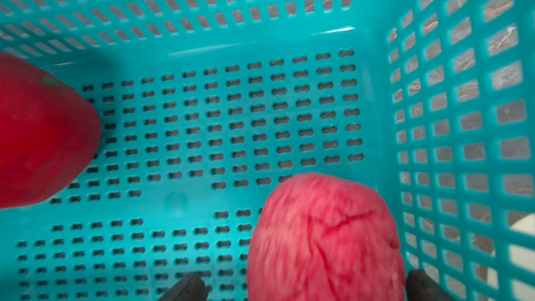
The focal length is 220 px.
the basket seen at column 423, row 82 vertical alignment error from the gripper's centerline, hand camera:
Up by 7.2 centimeters.
